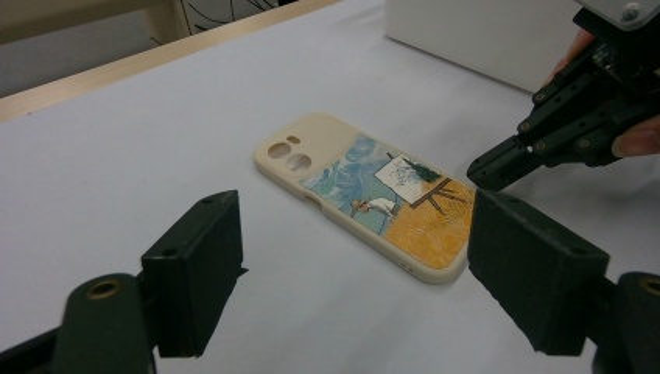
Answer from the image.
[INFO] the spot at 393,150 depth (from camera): 10 inches
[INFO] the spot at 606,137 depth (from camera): 7 inches
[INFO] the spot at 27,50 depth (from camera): 73 inches
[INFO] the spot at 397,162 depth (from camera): 10 inches
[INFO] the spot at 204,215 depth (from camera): 3 inches
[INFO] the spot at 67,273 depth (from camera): 8 inches
